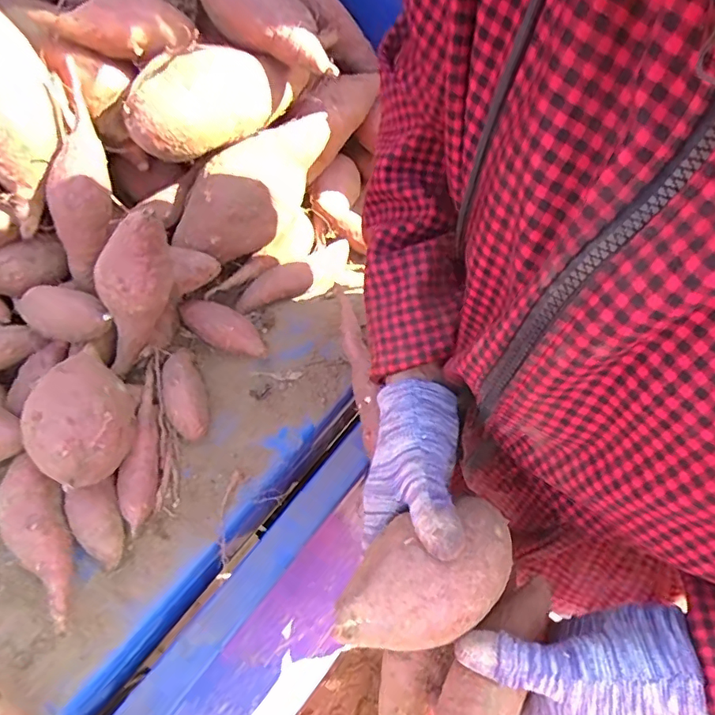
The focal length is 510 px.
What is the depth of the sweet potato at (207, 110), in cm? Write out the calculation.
Edge pixels: (123, 103), (274, 103)
Physical size ≈ 13.2 cm
Size in pixels = 274 − 123 = 151 px
Depth = focal length × physical size / size in pixels = 510 × 13.2 / 151 = 44.6 cm
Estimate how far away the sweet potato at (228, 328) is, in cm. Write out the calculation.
Edge pixels: (179, 307), (266, 350)
Physical size ≈ 10.0 cm
Size in pixels = √((266 − 179)² + (350 − 307)²) = 97 px
Depth = focal length × physical size / size in pixels = 510 × 10.0 / 97 = 52.6 cm
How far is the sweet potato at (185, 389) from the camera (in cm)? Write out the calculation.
Edge pixels: (172, 352), (197, 440)
Physical size ≈ 8.8 cm
Size in pixels = √((197 − 172)² + (440 − 352)²) = 91 px
Depth = focal length × physical size / size in pixels = 510 × 8.8 / 91 = 49.3 cm
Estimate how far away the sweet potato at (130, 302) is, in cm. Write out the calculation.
Edge pixels: (142, 208), (120, 376)
Physical size ≈ 14.7 cm
Size in pixels = √((142 − 120)² + (376 − 208)²) = 169 px
Depth = focal length × physical size / size in pixels = 510 × 14.7 / 169 = 44.4 cm
